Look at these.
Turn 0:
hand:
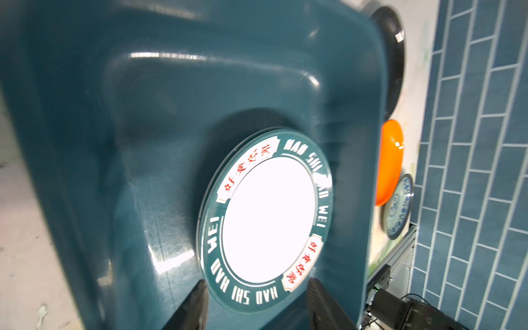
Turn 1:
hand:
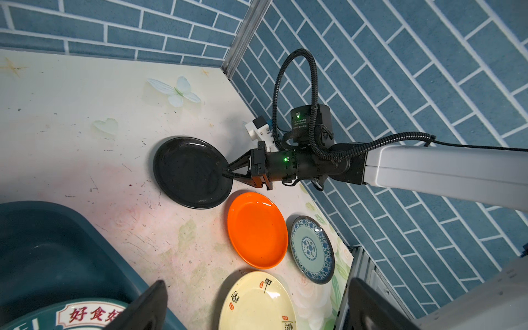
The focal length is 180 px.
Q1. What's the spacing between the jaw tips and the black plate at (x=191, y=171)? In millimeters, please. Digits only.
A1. 308

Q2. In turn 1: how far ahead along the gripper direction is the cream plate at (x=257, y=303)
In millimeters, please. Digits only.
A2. 142

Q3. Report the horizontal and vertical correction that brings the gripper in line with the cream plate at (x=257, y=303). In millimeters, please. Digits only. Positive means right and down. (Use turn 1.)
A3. [5, 242]

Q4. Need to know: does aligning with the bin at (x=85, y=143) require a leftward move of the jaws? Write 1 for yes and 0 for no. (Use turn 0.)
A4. 1

